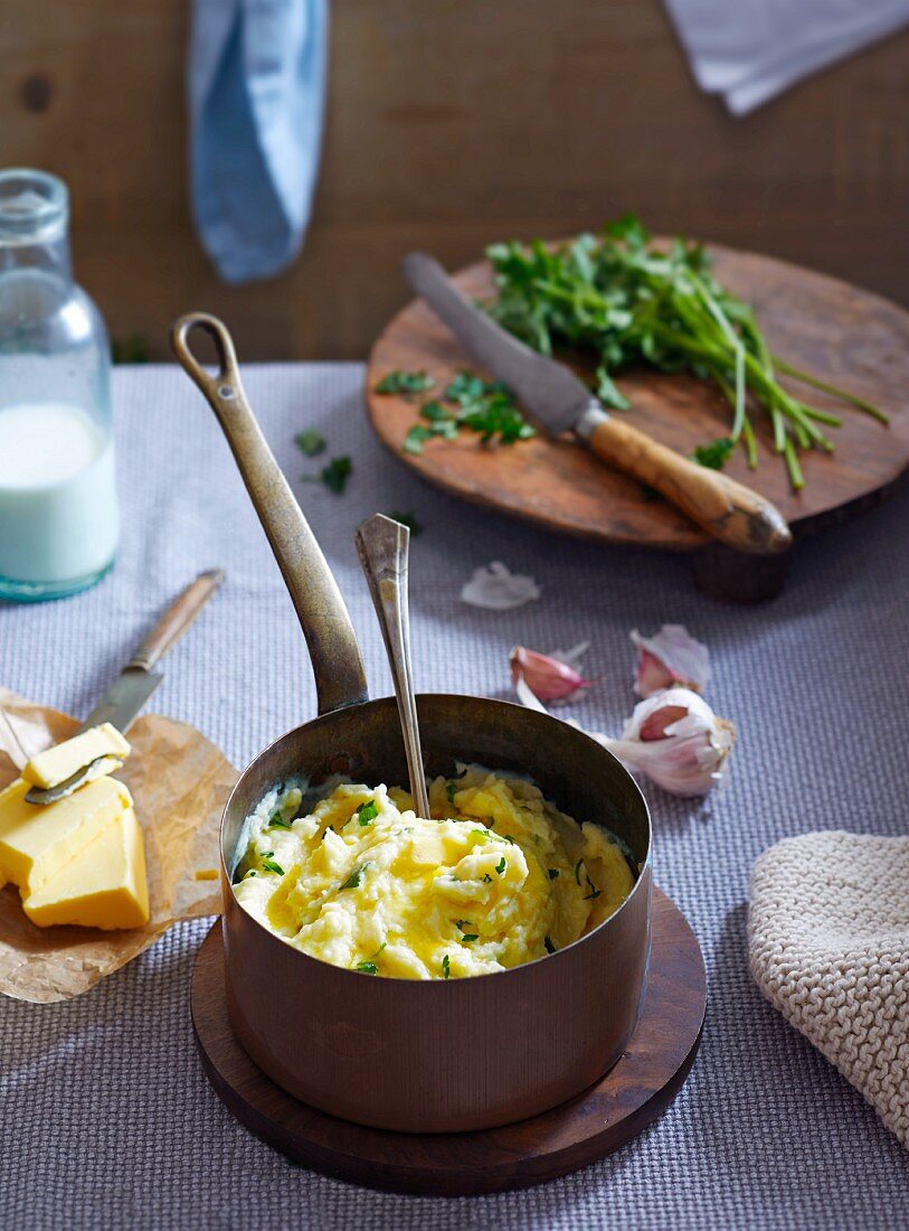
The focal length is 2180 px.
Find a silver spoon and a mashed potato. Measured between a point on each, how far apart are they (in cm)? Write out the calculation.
Silver spoon: pixel (395, 629), depth: about 85.6 cm
Mashed potato: pixel (429, 876), depth: about 80.0 cm
Offset in the image plane: about 9.1 cm
Depth offset = 85.6 - 80.0 = 5.6 cm
Total distance = sqrt(offset in the image plane^2 + depth offset^2) = sqrt(9.1^2 + 5.6^2) = 10.7 cm
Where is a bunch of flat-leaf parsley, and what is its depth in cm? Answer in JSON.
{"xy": [659, 325], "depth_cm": 126.2}
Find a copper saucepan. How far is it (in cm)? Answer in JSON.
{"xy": [417, 1021], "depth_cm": 74.6}
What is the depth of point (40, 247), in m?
1.100
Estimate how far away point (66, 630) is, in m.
1.111
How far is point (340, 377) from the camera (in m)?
1.374
